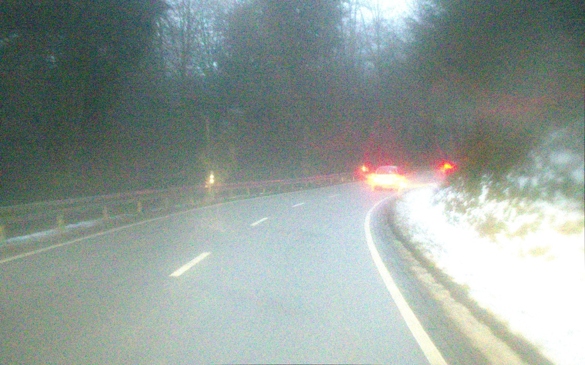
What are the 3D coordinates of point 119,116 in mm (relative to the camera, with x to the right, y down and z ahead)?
(-6078, -2204, 37020)

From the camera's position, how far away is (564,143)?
58.0 feet

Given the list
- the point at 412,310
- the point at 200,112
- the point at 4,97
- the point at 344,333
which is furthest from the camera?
the point at 200,112

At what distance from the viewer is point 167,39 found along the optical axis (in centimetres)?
4336

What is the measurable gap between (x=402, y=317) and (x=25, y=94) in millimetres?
19802

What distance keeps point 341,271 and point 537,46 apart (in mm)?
26758

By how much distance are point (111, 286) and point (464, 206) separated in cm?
1614

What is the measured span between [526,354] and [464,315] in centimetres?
263

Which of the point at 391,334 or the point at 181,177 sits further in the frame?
the point at 181,177

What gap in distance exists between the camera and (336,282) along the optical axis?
554 inches

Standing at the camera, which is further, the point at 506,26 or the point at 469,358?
the point at 506,26

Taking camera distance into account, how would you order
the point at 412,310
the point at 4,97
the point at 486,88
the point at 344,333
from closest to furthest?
the point at 344,333, the point at 412,310, the point at 4,97, the point at 486,88

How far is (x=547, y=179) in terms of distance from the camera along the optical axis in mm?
17644

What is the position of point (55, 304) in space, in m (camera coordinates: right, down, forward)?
(-2.55, 1.36, 11.34)

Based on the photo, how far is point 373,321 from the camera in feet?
34.7

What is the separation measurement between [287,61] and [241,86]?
7524 millimetres

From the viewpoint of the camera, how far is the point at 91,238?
20995 millimetres

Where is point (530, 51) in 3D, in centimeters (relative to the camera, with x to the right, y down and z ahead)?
(783, -413, 3408)

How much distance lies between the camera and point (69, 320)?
10.3 m

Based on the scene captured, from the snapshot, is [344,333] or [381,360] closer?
[381,360]

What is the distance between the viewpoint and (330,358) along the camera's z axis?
8.64 meters

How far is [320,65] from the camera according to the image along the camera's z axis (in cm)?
7203

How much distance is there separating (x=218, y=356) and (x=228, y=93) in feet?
164
